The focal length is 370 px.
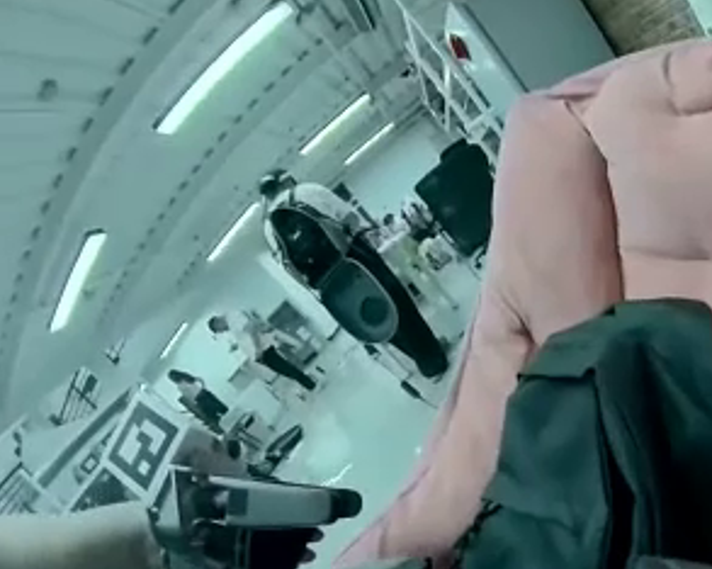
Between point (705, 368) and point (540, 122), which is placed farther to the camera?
point (540, 122)

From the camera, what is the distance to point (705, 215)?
0.22 m

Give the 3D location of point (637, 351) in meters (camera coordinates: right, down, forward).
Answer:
(0.140, 0.028, 0.147)

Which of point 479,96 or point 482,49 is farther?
point 479,96

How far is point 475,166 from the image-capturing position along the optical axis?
2489mm

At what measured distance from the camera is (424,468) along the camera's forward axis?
1.337ft

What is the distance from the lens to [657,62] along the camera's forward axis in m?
0.24

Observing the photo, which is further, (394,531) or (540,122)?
(540,122)

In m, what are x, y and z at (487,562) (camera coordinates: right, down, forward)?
(0.094, 0.238, 0.245)

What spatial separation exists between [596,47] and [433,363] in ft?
6.28

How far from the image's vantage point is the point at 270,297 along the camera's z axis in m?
5.19

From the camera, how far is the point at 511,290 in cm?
40.0

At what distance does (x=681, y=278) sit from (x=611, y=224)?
10.4 centimetres

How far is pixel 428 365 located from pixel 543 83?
5.391ft

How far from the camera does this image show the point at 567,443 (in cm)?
20.0

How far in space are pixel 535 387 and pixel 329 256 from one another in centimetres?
181.9

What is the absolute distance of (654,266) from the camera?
28.4 centimetres
